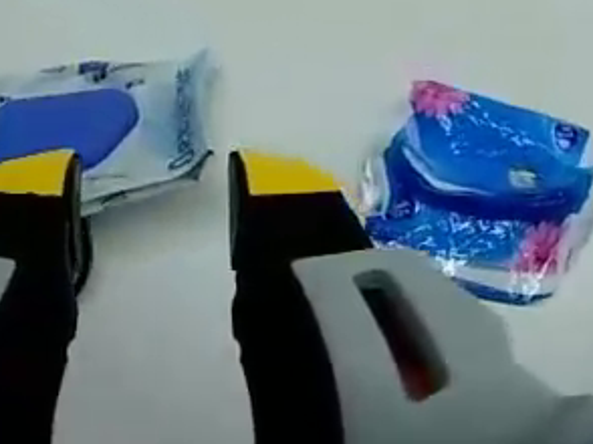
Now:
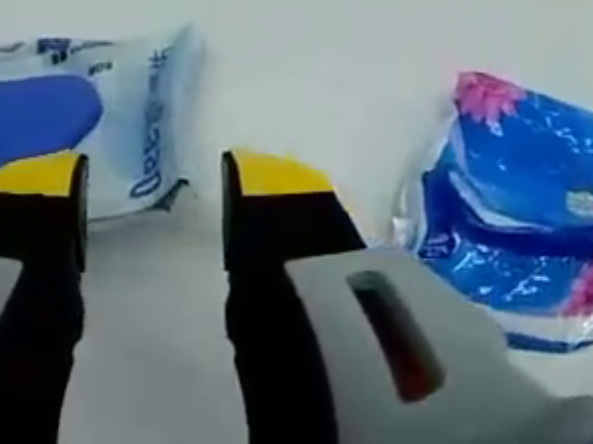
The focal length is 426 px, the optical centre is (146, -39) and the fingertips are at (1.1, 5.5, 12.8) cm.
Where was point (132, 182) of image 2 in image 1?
[169, 159]
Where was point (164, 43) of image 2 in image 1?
[186, 63]
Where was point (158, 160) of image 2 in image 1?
[189, 143]
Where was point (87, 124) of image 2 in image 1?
[126, 127]
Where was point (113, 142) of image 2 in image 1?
[150, 140]
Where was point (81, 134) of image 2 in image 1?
[121, 136]
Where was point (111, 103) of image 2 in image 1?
[146, 111]
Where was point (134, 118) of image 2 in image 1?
[166, 122]
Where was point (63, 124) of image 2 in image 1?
[105, 128]
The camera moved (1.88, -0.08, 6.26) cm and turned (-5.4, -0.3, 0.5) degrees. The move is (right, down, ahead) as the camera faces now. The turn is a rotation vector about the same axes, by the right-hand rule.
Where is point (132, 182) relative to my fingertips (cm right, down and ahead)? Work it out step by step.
In image 1: (169, 159)
Lens distortion: large, but it has little effect on this depth
Without the rotation = (169, 159) rotated by (5.4, 0.3, -0.5) degrees = (172, 112)
Shift in y = 112 - 182 = -70 px
Pixels from centre = 112 - (-39) = 151 px
Depth = (focal length * move down - pixels from centre * move ahead) / shift = (426 * (-0.08) - 151 * 6.26) / (-70) = (-34.08 - 945.26) / (-70) = -979.34 / (-70) = 14.0 cm
Right of the camera ~ -0.5 cm
Down from the camera ~ 8.1 cm
From the fingertips = (right, down, depth) - fingertips = (-0.5, 8.1, 14.0) - (1.1, 5.5, 12.8) = (-1.6, 2.6, 1.2) cm
Is that point where the fingertips would close? no
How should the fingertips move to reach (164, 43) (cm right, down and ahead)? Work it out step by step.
In image 1: (186, 63)
Lens distortion: too large to triangulate
Depth ~ 21.6 cm
Right of the camera = (x - centre x) * depth / focal length = (164 - 146) * 21.6 / 426 = 0.9 cm
Down from the camera = (y - centre y) * depth / focal length = (43 - (-39)) * 21.6 / 426 = 4.2 cm
From the fingertips = (right, down, depth) - fingertips = (0.9, 4.2, 21.6) - (1.1, 5.5, 12.8) = (-0.2, -1.3, 8.8) cm
Is that point where the fingertips would close? no
